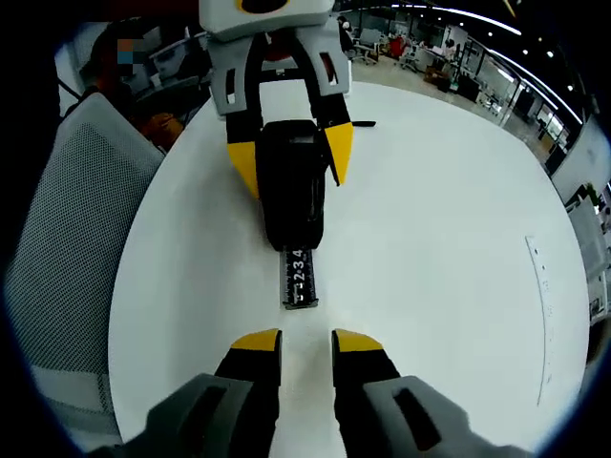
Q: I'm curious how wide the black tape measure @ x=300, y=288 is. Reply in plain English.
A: Probably around 2.3 centimeters.
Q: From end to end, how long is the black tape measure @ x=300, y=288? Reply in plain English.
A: Somewhere around 4.6 centimeters.
